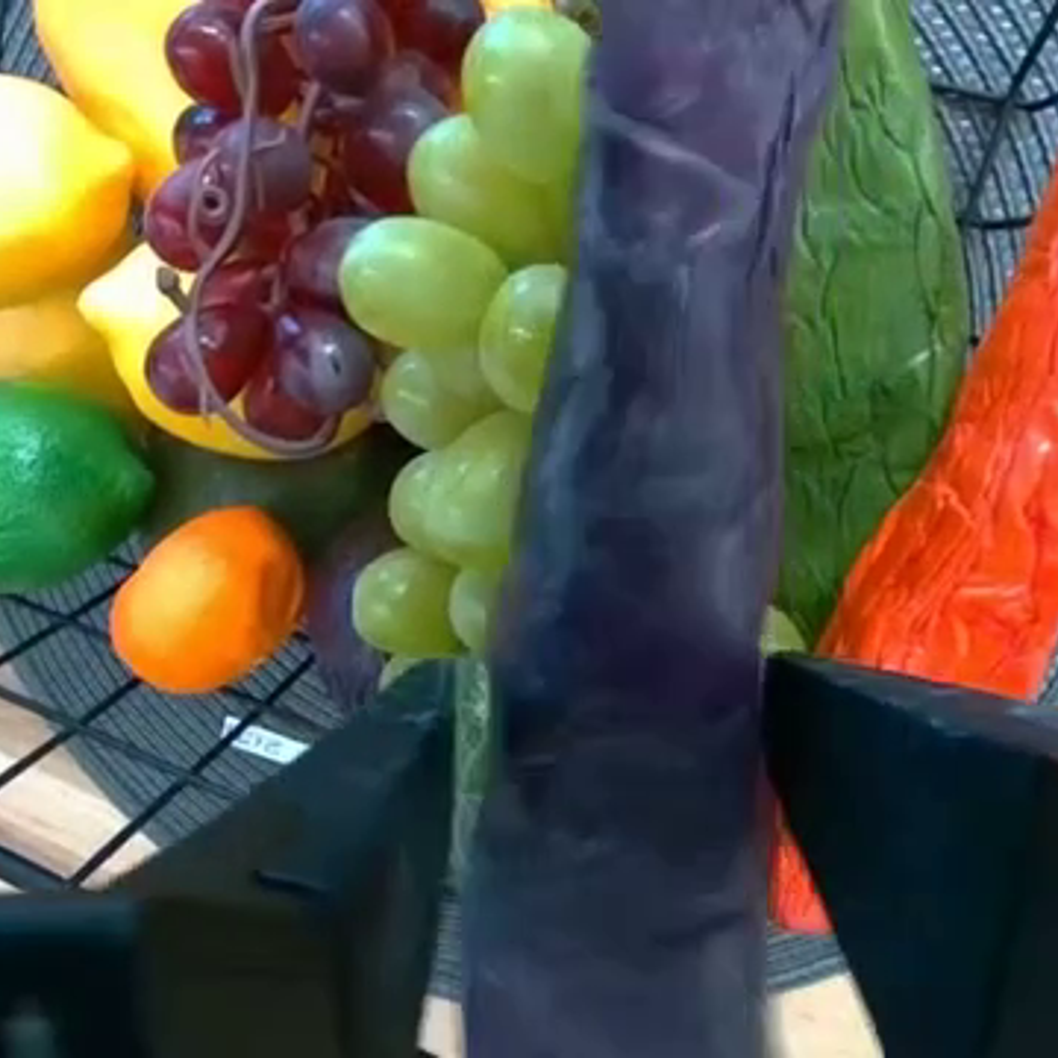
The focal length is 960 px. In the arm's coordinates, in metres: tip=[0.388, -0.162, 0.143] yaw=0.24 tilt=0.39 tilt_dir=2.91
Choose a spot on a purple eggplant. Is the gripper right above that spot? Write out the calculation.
Purple eggplant: pixel (671, 442)
Spot straight below the gripper: (617, 693)
Error right in the image: about 0.007 m
Error up in the image: about 0.029 m
Image right, in the arm's axes = (cos(yaw), sin(yaw)) = (cos(0.24), sin(0.24)) = (0.971, 0.238)
Image up, in the arm's axes = (-sin(yaw), cos(yaw)) = (-0.238, 0.971)
Move = error right * image right + error up * image up = 0.007 * (0.971, 0.238) + 0.029 * (-0.238, 0.971) = (0.000, 0.030) m
Target = tip + move = (0.388, -0.162) + (0.000, 0.030) = (0.388, -0.132) m
Distance to move = sqrt(0.000^2 + 0.030^2) = 0.030 m
Lined up (within 0.02 m)? 0.030 >= 0.02, so no
